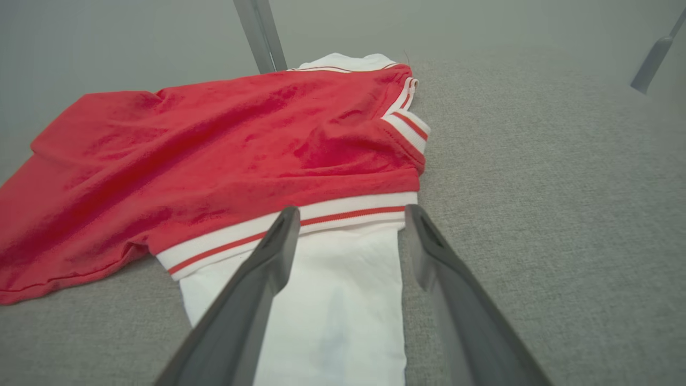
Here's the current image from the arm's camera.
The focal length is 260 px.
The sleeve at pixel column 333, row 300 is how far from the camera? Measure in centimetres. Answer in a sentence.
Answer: From the lens, the sleeve at pixel column 333, row 300 is about 14.4 centimetres away.
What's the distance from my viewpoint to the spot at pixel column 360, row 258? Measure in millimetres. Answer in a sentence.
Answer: Seen from the camera, the spot at pixel column 360, row 258 lies at a depth of 153 millimetres.
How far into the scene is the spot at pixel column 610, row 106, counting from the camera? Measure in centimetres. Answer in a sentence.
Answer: Relative to the camera, the spot at pixel column 610, row 106 sits at a depth of 22.5 centimetres.
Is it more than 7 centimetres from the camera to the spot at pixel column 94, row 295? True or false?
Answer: true
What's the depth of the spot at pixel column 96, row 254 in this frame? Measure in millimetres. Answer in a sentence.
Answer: The spot at pixel column 96, row 254 has a depth from the camera of 170 millimetres.
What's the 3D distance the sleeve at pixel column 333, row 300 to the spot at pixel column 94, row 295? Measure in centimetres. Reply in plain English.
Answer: Straight-line distance, the sleeve at pixel column 333, row 300 to the spot at pixel column 94, row 295: 15.5 centimetres.
